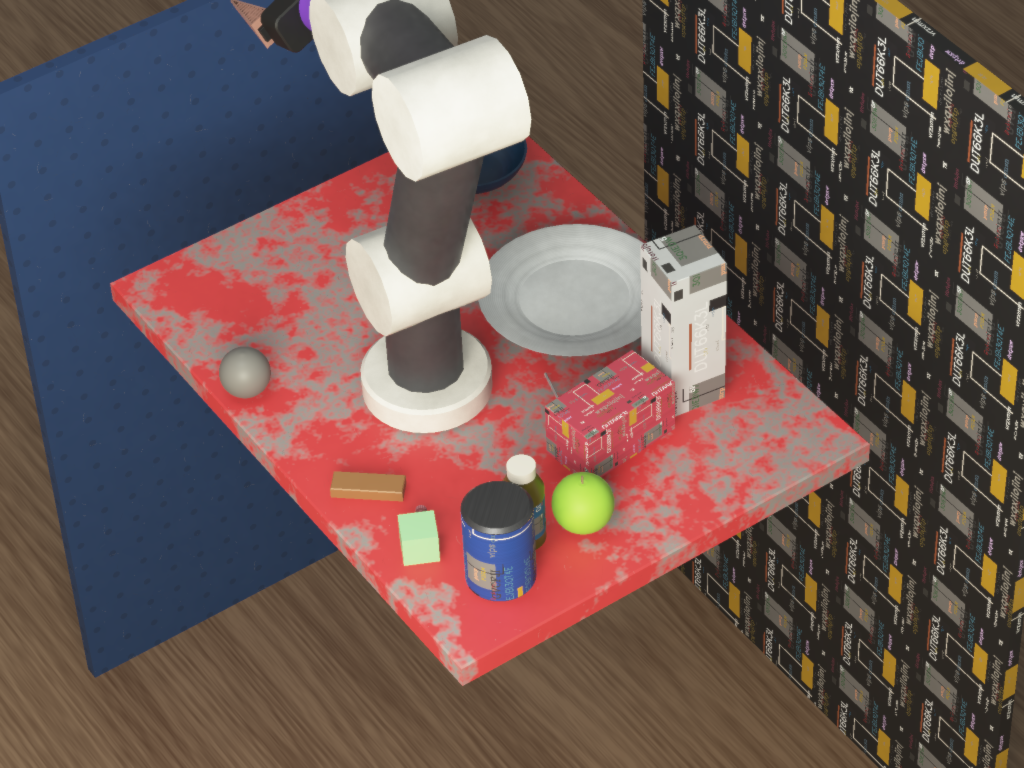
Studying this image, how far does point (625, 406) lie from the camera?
3414 millimetres

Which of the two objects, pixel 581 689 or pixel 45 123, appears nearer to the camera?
pixel 45 123

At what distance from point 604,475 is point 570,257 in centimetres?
34.1

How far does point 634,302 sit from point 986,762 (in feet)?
2.800

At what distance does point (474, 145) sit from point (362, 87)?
0.251 metres

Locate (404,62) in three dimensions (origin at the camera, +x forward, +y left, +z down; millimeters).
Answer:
(3174, 105, -315)

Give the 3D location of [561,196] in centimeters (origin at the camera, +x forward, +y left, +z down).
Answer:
(376.4, -5.8, -21.8)

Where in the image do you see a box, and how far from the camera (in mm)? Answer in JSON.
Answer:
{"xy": [610, 416], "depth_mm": 3404}

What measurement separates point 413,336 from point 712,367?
32.4 cm

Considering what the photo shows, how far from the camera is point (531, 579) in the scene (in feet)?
10.891

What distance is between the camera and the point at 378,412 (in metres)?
3.502

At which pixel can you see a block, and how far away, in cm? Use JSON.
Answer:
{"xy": [368, 486], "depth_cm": 342.4}

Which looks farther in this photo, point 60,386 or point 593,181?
point 593,181

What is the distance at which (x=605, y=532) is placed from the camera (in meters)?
3.385

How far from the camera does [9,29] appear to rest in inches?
217.76

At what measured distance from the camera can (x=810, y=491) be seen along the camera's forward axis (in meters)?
3.451

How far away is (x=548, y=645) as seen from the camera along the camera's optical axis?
14.784 feet

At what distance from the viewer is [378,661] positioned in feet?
14.752

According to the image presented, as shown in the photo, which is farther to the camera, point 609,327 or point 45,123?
point 45,123
